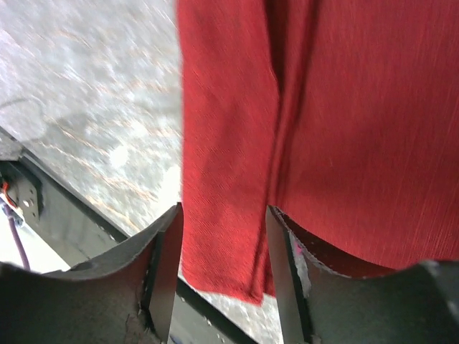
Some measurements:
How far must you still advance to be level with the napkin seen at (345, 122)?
3 centimetres.
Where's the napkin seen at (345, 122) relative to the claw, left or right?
Right.
